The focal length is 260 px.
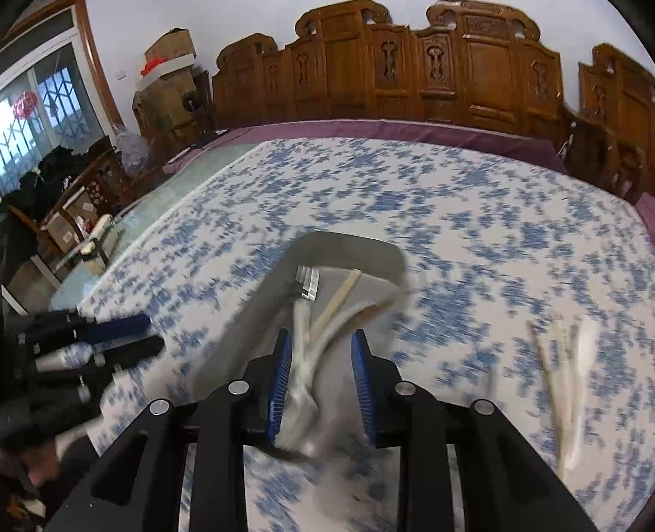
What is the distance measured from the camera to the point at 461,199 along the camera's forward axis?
1.210 feet

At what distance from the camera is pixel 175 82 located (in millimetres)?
1297

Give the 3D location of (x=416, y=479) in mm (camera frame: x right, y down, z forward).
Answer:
(21, 49, 43)

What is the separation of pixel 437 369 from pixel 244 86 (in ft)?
6.024

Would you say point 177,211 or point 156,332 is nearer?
point 156,332

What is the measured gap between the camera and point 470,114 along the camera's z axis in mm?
885

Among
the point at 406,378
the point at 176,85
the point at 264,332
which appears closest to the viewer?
the point at 406,378

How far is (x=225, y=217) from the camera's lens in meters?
0.451

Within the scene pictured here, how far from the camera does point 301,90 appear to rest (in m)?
1.226

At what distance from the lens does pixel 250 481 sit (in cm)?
15.9

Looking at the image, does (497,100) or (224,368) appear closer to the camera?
(224,368)

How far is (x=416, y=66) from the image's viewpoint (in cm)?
88.9

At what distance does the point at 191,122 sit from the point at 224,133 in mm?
283

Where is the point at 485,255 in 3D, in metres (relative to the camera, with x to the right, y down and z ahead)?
(0.195, -0.014, 0.283)

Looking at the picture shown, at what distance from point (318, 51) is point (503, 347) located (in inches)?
58.76

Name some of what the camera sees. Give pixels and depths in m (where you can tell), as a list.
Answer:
- white spoon [578, 392]
- blurred white spoons [301, 370]: 0.213 m

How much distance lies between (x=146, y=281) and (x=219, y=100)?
1737 millimetres

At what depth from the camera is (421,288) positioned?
10.62 inches
